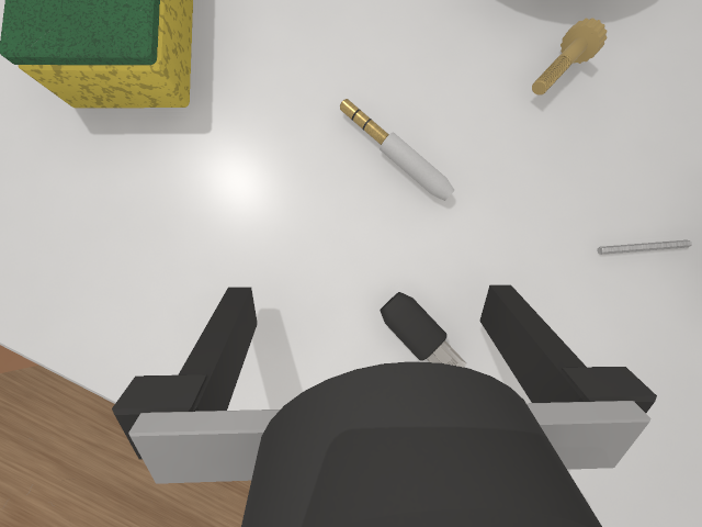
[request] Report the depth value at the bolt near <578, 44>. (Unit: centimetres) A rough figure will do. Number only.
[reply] 16
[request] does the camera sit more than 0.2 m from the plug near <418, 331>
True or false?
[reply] False
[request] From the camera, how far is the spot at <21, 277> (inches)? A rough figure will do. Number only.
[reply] 6
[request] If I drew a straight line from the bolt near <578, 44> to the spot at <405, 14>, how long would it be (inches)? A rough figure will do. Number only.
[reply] 4
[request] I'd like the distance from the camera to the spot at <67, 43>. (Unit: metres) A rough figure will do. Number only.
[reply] 0.12
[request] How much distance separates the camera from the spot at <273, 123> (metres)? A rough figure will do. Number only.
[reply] 0.16
